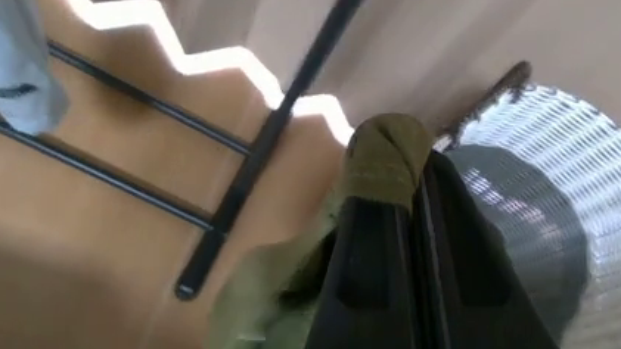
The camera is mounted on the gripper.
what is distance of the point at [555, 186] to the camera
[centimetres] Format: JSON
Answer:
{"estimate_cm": 76.6}
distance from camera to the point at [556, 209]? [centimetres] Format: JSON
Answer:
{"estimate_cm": 79.3}
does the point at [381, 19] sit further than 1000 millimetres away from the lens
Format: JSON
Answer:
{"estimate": false}
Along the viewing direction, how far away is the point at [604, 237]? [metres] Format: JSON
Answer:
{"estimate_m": 0.713}
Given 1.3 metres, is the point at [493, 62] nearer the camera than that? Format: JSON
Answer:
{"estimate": true}
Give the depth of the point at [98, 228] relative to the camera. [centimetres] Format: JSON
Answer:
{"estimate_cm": 81.8}
